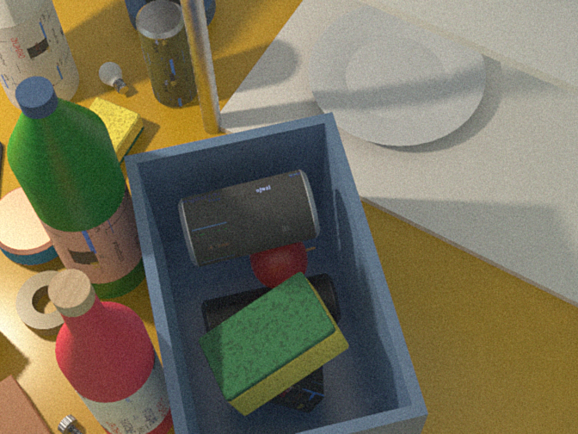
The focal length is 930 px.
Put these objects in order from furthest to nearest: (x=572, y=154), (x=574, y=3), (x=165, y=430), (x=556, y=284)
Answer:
(x=572, y=154), (x=556, y=284), (x=165, y=430), (x=574, y=3)

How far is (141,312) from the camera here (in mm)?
977

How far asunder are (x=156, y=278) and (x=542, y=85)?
1.766 ft

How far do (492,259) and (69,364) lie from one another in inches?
18.37

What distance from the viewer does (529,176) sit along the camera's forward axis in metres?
1.033

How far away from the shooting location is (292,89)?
3.591 ft

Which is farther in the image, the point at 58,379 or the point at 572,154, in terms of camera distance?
the point at 572,154

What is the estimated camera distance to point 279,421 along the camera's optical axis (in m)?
0.917

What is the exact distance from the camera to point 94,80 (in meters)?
1.119

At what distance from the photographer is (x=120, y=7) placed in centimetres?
117.1

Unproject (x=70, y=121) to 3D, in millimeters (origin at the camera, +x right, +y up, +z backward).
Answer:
(-178, 77, -760)

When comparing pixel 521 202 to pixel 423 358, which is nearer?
pixel 423 358

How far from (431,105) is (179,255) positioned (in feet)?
1.103

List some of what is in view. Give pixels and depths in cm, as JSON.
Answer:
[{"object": "bottle", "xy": [76, 188], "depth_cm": 78.6}, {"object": "can", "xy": [249, 218], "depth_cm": 84.4}]

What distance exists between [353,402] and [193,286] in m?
0.208

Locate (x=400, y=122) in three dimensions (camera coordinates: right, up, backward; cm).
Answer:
(12.7, 10.7, -106.2)

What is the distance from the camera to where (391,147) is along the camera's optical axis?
1.054m

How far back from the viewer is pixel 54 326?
95.2 cm
